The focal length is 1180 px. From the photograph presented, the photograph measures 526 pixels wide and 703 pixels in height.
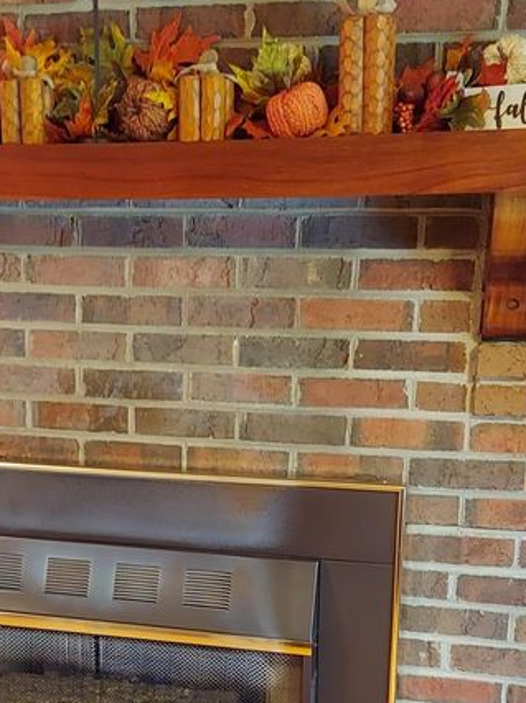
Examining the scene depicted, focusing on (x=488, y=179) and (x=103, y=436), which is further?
(x=103, y=436)

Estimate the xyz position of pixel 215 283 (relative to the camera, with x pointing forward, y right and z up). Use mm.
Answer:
(2072, -84, 115)

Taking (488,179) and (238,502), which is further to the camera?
(238,502)

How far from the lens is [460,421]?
6.65ft

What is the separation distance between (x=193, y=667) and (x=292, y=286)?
705 millimetres

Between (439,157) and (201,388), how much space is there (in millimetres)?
590

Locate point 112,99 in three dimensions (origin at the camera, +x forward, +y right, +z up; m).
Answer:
(1.96, -0.24, 0.40)

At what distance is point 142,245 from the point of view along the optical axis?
2090mm

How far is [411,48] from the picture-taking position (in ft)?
6.51

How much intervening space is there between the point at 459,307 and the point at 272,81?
0.47 m

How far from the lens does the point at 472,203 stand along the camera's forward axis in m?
1.98

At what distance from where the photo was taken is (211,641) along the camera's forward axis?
2.06 meters

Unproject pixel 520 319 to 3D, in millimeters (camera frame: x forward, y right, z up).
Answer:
(1952, 404, 45)

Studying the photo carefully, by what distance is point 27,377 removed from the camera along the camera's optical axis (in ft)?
7.06

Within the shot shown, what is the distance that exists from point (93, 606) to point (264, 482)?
0.39m

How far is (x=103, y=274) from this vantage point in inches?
82.9

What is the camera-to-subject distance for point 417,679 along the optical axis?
2.07 m

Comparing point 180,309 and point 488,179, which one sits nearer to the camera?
point 488,179

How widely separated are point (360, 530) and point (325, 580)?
0.11 m

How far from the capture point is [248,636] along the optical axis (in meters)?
2.04

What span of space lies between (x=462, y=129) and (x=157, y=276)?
0.58 metres
